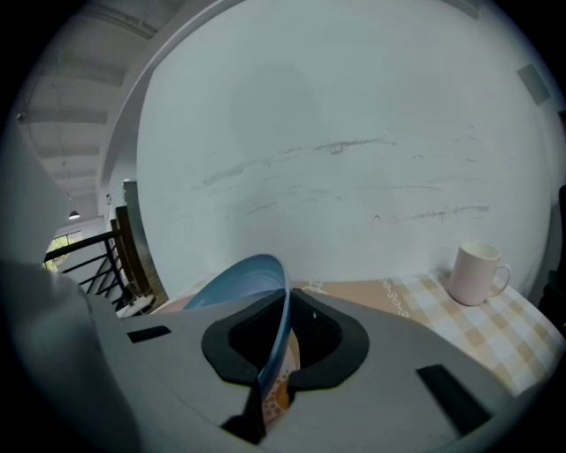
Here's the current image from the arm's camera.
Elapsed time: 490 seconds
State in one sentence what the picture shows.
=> A wide-angle gripper camera view shows a blue dish-like object held over a table, with a mug on a checked cloth nearby.
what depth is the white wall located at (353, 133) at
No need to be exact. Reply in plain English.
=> Approximately 22 centimeters.
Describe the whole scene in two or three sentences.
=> A gripper with black fingertips holds a blue, curved dish-like object above a table in front of a pale, scuffed wall. A light-coloured mug stands on a checked cloth to the right. On the left, a dark railing and a high white ceiling can be seen in the background.
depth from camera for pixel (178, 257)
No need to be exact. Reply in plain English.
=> The depth is 46 centimeters.
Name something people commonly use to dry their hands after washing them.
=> A towel
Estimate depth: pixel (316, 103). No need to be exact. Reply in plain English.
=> Approximately 22 centimeters.
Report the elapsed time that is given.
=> 490 seconds
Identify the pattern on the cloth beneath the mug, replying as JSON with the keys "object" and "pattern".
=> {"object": "cloth", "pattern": "checked"}
